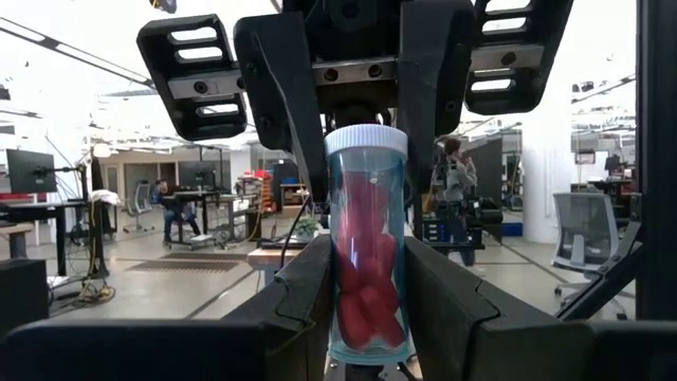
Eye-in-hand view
How much is the distance from point 597,196 to point 373,323 in m?
3.25 metres
hey which is further back, point 373,323 or point 185,216
Point 185,216
Along the viewing direction, how far away is point 116,167 in m?
4.80 metres
Measure the straight-line distance from point 249,186 to point 185,216. Measure in m.
1.06 metres
For this image, determine the depth of point 249,186. Measure in m.
5.41 metres
